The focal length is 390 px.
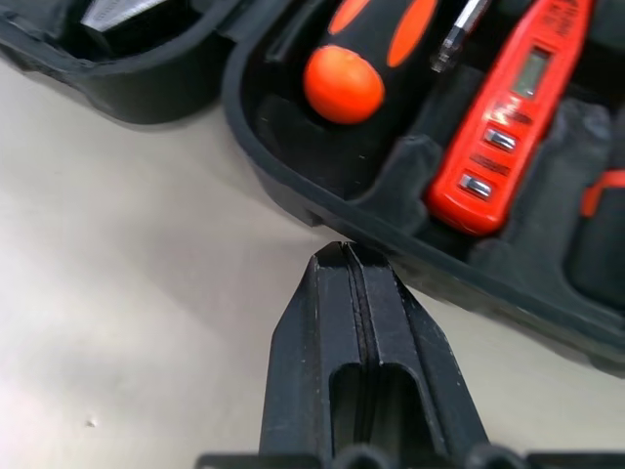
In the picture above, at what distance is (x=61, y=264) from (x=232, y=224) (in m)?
0.048

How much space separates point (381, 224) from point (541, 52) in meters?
0.072

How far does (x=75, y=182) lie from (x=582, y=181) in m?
0.139

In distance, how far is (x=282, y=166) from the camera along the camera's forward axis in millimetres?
86

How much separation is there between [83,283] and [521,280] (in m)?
0.111

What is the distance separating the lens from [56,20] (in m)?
0.097

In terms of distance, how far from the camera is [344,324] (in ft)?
0.205

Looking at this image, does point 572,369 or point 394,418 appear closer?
point 394,418

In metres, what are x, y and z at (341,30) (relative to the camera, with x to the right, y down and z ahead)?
(0.007, -0.053, 0.097)

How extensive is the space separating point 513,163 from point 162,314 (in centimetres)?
9.8

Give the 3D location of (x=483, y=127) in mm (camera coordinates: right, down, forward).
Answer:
(44, -28, 99)

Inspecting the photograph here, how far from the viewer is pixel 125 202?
109 millimetres

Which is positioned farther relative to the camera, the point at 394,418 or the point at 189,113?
the point at 189,113

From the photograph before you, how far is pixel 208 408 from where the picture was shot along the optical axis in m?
0.092

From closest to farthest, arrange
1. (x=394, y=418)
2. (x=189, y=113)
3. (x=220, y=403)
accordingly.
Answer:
1. (x=394, y=418)
2. (x=220, y=403)
3. (x=189, y=113)

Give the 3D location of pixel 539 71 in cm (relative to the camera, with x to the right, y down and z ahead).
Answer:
(6.1, -4.5, 10.2)

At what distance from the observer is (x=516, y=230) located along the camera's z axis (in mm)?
95

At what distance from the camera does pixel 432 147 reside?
100 mm

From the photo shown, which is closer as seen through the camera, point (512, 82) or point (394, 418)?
point (394, 418)

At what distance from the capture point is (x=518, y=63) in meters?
0.103

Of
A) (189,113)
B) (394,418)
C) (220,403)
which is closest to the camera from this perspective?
(394,418)

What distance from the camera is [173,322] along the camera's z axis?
99 millimetres
